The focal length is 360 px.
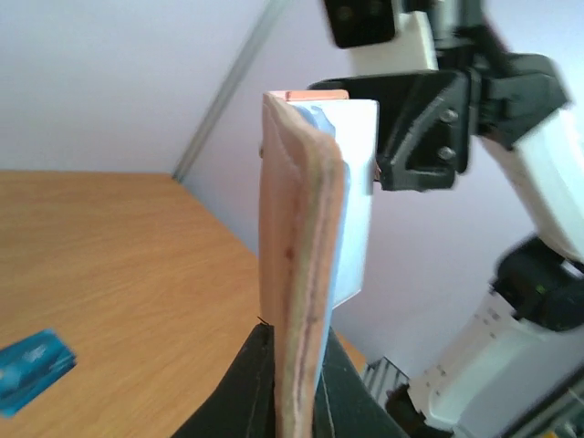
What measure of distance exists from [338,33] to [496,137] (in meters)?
0.176

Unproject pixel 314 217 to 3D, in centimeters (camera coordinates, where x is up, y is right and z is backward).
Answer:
(0.0, 0.4, -6.0)

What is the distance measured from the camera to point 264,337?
0.268 feet

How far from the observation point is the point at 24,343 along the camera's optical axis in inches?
15.95

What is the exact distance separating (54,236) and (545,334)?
2.258ft

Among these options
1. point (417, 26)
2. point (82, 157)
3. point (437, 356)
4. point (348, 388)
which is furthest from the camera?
point (437, 356)

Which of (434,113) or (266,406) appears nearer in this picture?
(266,406)

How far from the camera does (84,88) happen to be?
637mm

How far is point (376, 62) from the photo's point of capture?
230 millimetres

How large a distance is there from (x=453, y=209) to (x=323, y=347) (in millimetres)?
760

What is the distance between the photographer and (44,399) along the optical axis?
1.223 ft

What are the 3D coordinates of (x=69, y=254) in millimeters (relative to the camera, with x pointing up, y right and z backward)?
(-59, -341, -551)

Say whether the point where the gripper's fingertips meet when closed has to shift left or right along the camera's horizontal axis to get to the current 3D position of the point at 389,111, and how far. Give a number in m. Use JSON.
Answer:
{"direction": "right", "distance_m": 0.055}

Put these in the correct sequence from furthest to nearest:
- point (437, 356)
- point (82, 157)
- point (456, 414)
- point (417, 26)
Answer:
point (437, 356)
point (82, 157)
point (456, 414)
point (417, 26)

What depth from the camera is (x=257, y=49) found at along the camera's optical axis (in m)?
0.884

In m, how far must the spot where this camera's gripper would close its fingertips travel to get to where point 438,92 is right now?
0.149

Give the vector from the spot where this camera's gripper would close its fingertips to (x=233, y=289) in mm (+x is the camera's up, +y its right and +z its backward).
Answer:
(-115, -114, -628)

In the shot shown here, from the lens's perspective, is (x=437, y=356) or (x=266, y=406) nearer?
(x=266, y=406)

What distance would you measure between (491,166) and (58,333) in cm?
78.0

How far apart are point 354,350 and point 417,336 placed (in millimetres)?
146

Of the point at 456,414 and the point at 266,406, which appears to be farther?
the point at 456,414

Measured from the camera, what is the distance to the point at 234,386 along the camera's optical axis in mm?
62

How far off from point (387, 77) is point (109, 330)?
0.472m

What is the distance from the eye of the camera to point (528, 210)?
371mm

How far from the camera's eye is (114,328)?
49.1 cm

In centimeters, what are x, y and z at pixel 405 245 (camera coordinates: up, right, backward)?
(-6.6, 25.8, -79.1)

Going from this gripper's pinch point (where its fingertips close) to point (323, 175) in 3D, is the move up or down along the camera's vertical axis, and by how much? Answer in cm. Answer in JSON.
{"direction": "up", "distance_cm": 4.0}
